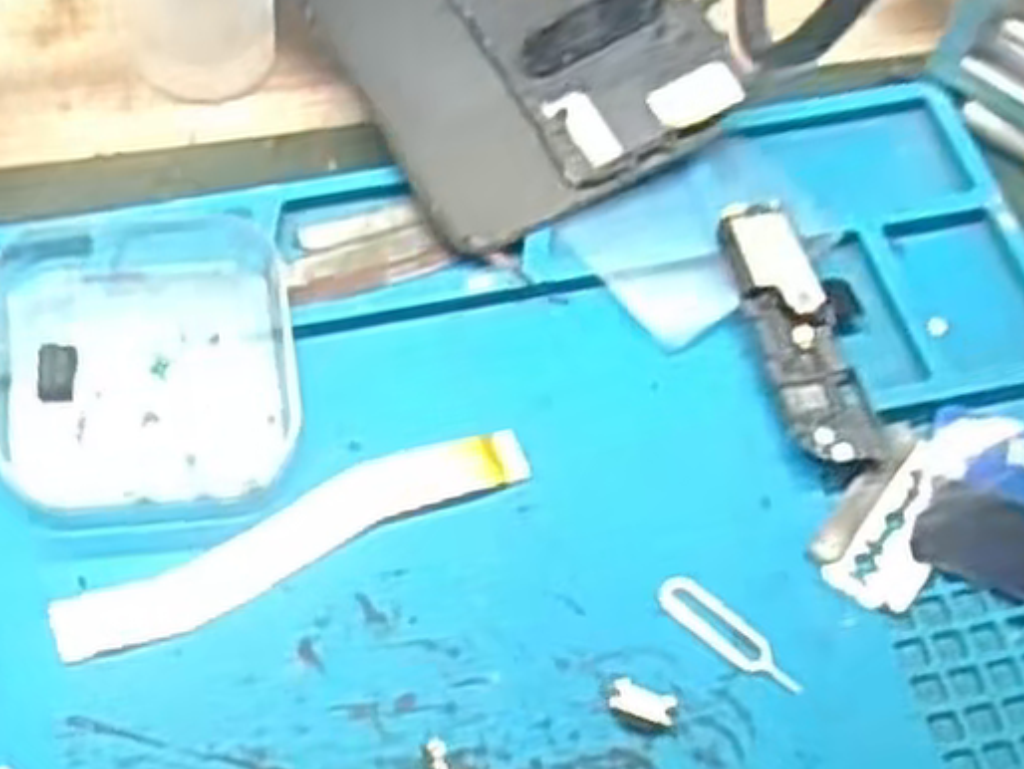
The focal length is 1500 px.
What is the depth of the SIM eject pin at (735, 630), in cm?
29.6
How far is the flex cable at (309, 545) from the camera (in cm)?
30.4
